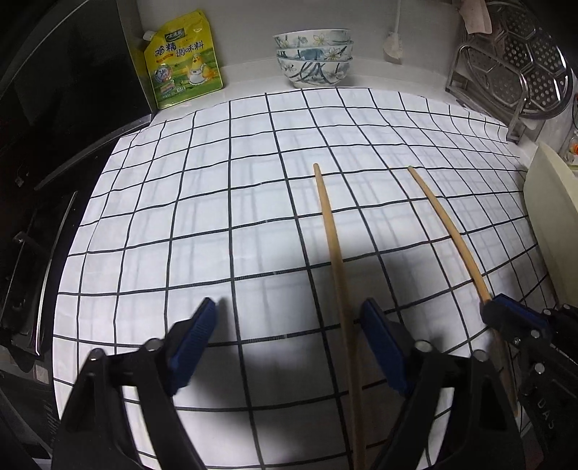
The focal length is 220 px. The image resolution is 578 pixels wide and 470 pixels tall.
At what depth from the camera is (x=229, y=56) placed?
0.288m

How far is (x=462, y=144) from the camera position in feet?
0.702

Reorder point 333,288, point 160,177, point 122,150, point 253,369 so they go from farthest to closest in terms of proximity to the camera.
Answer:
point 122,150, point 160,177, point 333,288, point 253,369

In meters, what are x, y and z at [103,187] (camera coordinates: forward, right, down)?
(0.183, -0.214, -0.064)

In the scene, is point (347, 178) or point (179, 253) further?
point (347, 178)

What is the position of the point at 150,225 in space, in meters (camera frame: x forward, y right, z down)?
(0.158, -0.114, -0.014)

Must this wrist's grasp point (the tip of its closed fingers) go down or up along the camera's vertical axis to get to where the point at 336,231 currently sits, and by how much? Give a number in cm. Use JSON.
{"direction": "up", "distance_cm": 4.2}

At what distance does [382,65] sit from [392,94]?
0.646 feet

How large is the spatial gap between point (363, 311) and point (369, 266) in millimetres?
34

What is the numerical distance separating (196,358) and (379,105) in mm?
326

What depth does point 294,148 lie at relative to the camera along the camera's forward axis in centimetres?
19.7

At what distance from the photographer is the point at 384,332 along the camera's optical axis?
8.2 cm

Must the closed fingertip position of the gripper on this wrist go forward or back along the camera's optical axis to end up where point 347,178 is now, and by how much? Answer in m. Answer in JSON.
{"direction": "forward", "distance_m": 0.043}

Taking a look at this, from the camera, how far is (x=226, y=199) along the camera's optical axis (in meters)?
0.167

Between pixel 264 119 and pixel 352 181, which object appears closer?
pixel 352 181

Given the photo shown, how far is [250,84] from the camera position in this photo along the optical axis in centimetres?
31.5

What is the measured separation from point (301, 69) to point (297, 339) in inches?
12.50

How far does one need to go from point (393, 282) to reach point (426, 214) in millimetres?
71

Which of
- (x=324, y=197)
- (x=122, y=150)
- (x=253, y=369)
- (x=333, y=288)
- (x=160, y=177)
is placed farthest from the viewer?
(x=122, y=150)

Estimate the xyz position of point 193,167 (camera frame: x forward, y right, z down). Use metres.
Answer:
(0.191, -0.092, -0.072)

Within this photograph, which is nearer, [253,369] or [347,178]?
[253,369]

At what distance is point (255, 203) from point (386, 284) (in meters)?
0.109

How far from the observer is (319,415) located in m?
0.090

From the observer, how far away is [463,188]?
0.557ft

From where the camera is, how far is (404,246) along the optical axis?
14.0cm

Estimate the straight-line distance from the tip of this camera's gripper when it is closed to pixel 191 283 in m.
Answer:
0.063

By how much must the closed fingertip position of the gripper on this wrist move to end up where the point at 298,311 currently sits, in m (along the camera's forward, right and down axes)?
(-0.009, 0.006, 0.004)
